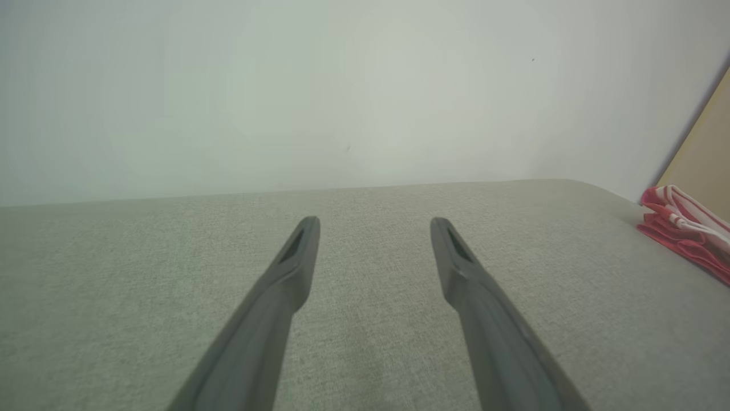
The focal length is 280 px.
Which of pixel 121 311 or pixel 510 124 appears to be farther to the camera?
pixel 510 124

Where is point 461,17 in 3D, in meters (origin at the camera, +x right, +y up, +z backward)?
(0.161, 0.351, -0.481)

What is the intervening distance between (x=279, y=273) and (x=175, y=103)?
1.437ft

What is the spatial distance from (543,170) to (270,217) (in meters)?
0.77

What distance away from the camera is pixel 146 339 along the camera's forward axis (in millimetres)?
140

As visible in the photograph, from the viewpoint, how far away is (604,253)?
11.22 inches

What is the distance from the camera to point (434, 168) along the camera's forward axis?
0.62 m

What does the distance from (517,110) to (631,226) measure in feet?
1.20

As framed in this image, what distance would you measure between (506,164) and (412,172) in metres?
0.27

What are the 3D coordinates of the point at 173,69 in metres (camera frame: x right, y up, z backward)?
(-0.269, 0.204, -0.369)

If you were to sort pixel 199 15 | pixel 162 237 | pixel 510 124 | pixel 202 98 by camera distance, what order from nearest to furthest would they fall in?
pixel 162 237
pixel 199 15
pixel 202 98
pixel 510 124

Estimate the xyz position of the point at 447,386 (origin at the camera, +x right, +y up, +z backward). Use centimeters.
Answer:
(4.1, -8.8, -14.4)

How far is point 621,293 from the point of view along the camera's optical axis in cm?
23.0

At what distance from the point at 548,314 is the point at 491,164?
1.781ft

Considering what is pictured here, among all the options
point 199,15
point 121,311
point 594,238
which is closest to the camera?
point 121,311

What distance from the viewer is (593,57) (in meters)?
0.63

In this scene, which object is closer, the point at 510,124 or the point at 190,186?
the point at 190,186

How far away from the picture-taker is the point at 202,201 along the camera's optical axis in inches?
11.21

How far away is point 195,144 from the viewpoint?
0.42 m

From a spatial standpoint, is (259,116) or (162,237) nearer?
(162,237)

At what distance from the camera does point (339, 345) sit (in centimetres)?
15.4

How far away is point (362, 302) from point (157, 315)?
12.0 cm

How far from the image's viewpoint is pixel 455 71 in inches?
20.68
